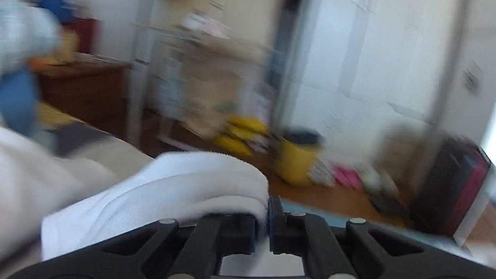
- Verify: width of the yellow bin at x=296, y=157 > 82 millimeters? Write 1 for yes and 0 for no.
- 1
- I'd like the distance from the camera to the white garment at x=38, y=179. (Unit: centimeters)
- 22.1 centimeters
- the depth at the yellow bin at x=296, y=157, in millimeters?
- 1465 millimeters
